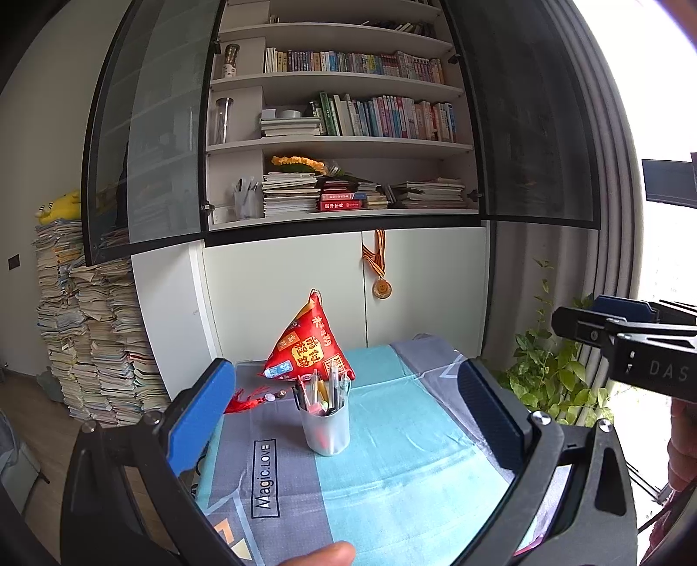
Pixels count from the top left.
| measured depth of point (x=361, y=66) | 85.6 centimetres. |
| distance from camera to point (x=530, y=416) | 6.5 centimetres. |
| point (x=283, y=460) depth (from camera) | 34.7 centimetres. |
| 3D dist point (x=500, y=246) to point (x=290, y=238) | 82.7 centimetres. |
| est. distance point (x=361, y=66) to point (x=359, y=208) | 67.6 centimetres. |
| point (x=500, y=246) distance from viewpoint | 97.9 centimetres. |
